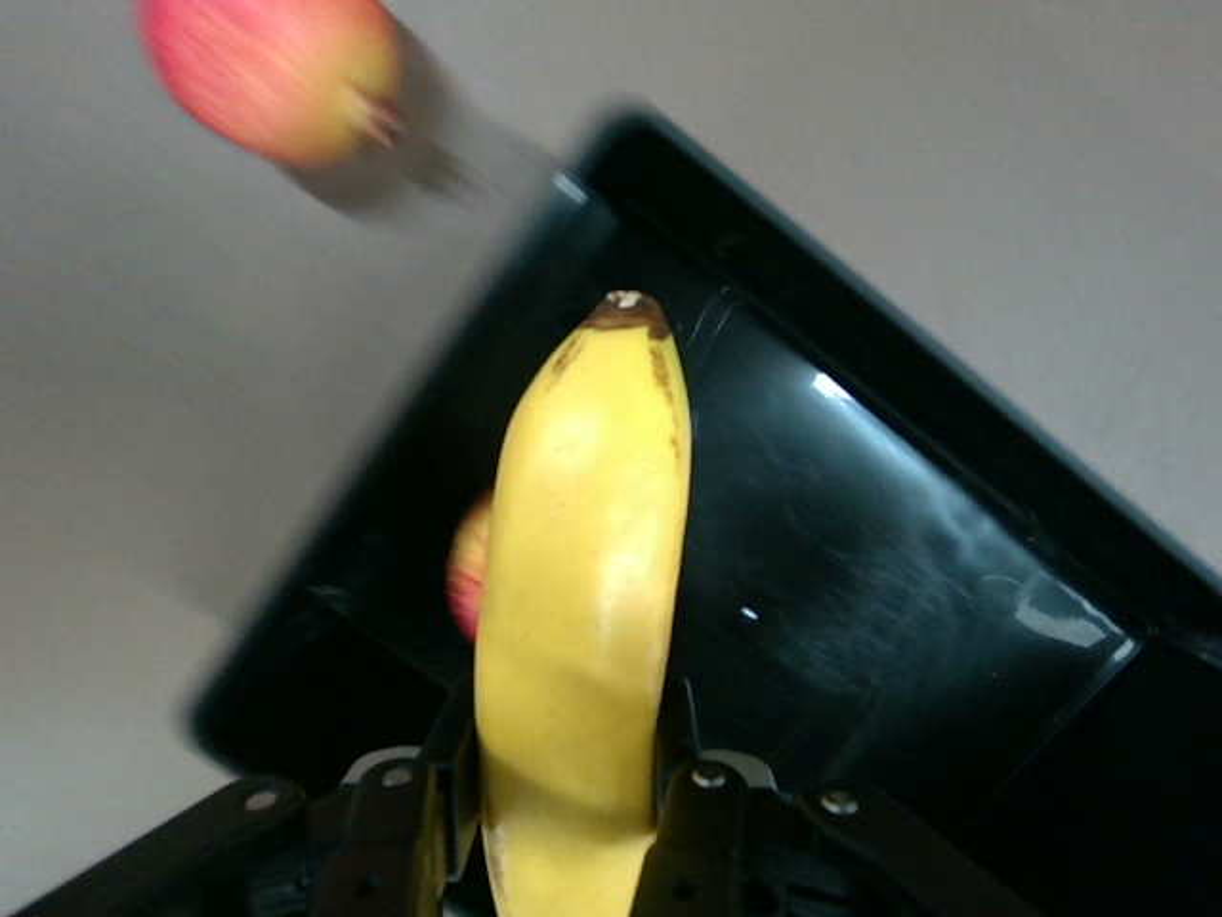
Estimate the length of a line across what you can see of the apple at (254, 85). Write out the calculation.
Real span: about 7.3 cm
Edges: (163, 85), (398, 85)
Apparent span = 398 - 163 = 235 px
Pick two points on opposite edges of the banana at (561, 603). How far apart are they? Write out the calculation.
Real span: about 3.6 cm
Edges: (484, 596), (670, 614)
Apparent span = sqrt((670 - 484)^2 + (614 - 596)^2) = 187 px
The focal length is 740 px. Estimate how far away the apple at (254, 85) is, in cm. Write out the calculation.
Distance from the camera = focal length * real span / apparent span = 740 * 7.3 / 235 = 23.0 cm
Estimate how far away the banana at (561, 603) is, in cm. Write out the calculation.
Distance from the camera = focal length * real span / apparent span = 740 * 3.6 / 187 = 14.2 cm
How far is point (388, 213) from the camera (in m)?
0.297
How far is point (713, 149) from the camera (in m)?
0.290
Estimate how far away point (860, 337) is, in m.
0.245
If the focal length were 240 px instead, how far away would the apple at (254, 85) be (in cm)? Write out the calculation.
Distance from the camera = focal length * real span / apparent span = 240 * 7.3 / 235 = 7.5 cm
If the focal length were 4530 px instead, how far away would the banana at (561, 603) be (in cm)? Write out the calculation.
Distance from the camera = focal length * real span / apparent span = 4530 * 3.6 / 187 = 87.2 cm
